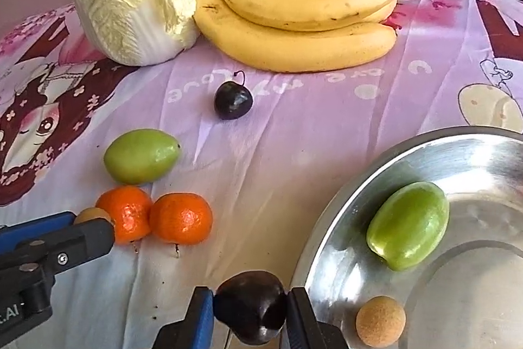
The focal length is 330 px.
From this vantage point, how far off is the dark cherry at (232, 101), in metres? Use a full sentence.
The distance between the lens and the dark cherry at (232, 101) is 0.228 m.
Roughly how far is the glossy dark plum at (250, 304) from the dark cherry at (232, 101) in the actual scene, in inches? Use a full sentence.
From the glossy dark plum at (250, 304) to the dark cherry at (232, 101) it is 6.2 in.
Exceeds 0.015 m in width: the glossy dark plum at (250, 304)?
yep
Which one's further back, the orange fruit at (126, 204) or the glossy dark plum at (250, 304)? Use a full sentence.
Depth comparison of the orange fruit at (126, 204) and the glossy dark plum at (250, 304): the farther is the orange fruit.
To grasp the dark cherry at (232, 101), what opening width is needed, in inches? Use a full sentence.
Side to side, the width of the dark cherry at (232, 101) is about 1.1 in.
